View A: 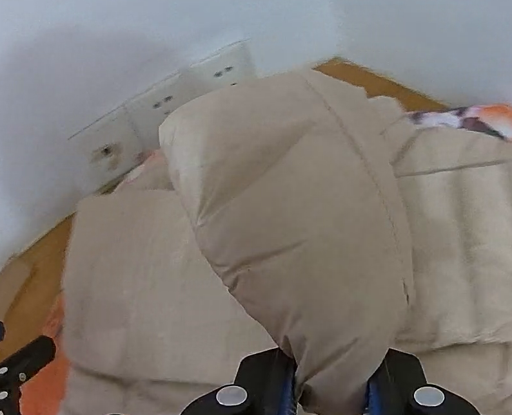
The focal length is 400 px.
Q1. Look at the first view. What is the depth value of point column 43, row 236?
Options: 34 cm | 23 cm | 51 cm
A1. 51 cm

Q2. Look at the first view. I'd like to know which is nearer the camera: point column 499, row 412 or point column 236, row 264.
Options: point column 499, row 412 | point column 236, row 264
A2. point column 236, row 264

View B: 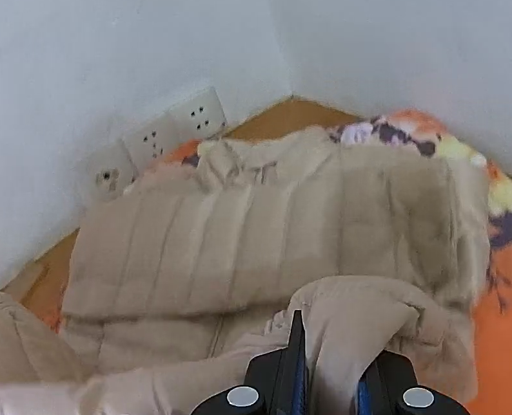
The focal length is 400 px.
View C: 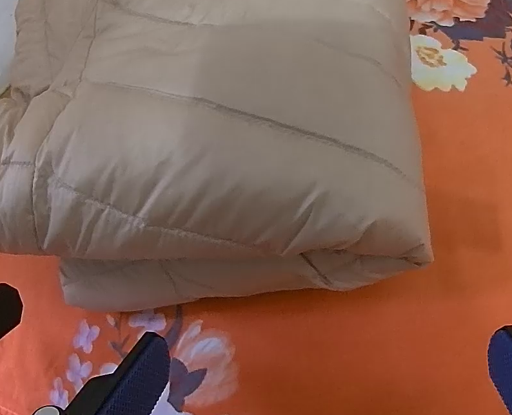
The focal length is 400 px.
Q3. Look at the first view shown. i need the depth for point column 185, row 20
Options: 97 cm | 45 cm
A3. 45 cm

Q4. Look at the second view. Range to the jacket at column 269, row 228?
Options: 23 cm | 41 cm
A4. 41 cm

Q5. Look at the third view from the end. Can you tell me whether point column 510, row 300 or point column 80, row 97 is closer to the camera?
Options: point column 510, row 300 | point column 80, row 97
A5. point column 510, row 300

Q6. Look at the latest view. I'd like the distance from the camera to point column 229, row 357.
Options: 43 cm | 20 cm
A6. 20 cm

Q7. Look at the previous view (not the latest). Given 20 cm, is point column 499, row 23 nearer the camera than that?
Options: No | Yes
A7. No

